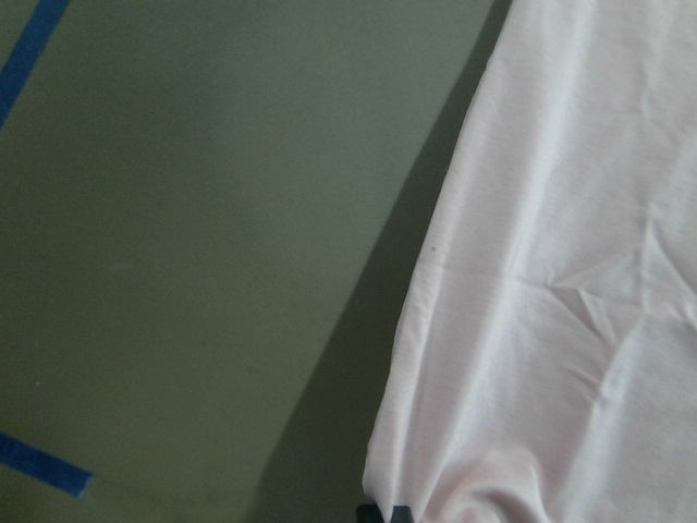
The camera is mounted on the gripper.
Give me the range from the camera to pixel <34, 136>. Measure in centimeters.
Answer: It's 19.0 cm away.
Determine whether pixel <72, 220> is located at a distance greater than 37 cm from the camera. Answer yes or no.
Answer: no
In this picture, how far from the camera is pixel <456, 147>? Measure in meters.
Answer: Pixel <456, 147> sits about 0.200 m away.
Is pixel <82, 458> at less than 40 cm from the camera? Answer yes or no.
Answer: yes
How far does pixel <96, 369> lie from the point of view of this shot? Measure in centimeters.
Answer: The camera is 18.8 cm from pixel <96, 369>.
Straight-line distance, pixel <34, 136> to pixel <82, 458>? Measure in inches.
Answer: My estimate is 4.8 in.
